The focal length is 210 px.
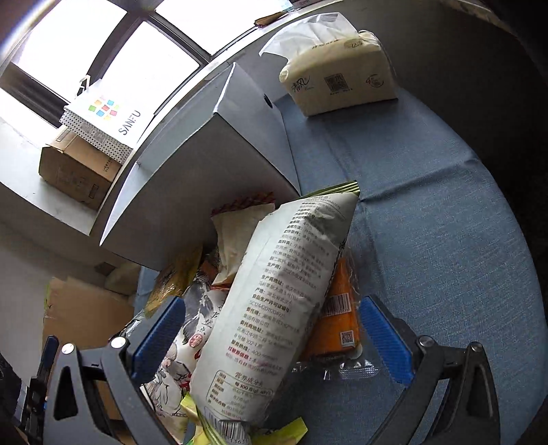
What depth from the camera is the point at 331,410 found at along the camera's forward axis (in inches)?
4.28

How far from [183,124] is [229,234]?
265mm

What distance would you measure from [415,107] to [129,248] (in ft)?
1.389

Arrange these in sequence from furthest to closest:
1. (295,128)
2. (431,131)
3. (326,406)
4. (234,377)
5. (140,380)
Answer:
(295,128), (431,131), (326,406), (234,377), (140,380)

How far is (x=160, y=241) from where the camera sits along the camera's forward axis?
256 millimetres

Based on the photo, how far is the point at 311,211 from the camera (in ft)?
0.396

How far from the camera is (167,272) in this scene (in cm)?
24.5

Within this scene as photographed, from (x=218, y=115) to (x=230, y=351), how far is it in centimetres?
14.3

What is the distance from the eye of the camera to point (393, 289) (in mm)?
125

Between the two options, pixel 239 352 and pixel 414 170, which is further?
pixel 414 170

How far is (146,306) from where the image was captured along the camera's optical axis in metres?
0.230

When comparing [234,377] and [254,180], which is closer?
[234,377]

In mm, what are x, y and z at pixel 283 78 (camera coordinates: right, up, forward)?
(17, 198, 207)

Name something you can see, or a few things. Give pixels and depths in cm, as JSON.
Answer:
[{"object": "blue cloth", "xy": [427, 205], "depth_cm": 12.8}, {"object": "orange pack", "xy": [342, 314], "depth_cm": 12.9}, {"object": "long white snack bag", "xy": [274, 308], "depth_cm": 9.8}, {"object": "tissue pack", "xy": [338, 81], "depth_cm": 18.8}]

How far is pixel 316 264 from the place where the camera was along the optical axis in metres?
0.113

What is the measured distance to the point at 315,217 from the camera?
0.119 m

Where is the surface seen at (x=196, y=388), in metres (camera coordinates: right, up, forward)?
(-0.040, -0.083, 0.088)

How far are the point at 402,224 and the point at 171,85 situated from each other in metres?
1.077
